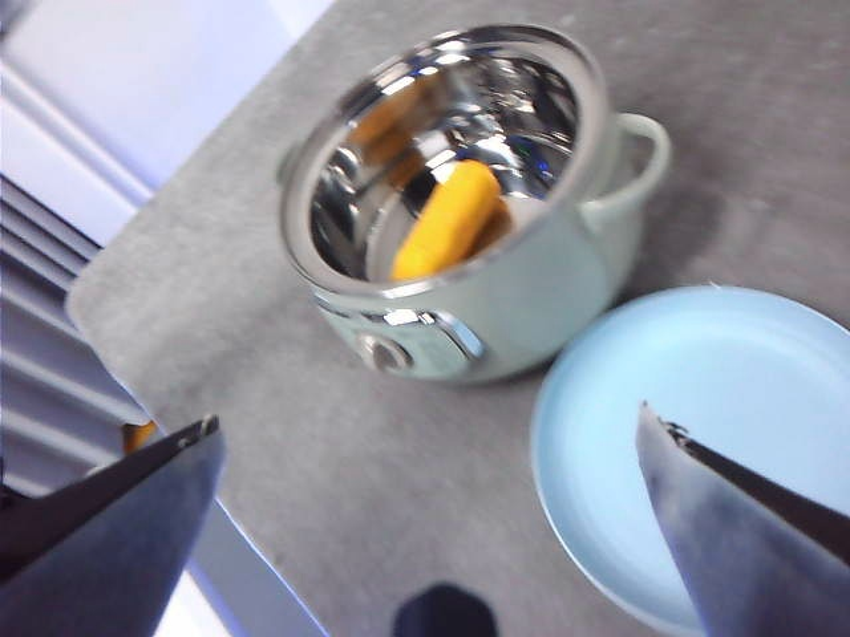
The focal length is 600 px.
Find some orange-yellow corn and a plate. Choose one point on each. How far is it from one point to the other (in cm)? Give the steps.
Orange-yellow corn: pixel (450, 219), depth ≈ 42.9 cm
Plate: pixel (691, 400), depth ≈ 37.1 cm
Difference across the image ≈ 19.1 cm
Depth difference = 42.9 - 37.1 = 5.8 cm
Total distance = sqrt(difference across the image^2 + depth difference^2) = sqrt(19.1^2 + 5.8^2) = 20.0 cm
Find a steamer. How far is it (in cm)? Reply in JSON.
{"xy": [531, 312], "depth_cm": 36.7}
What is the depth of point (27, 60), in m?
1.175
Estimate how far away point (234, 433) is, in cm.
52.7
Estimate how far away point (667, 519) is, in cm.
11.7
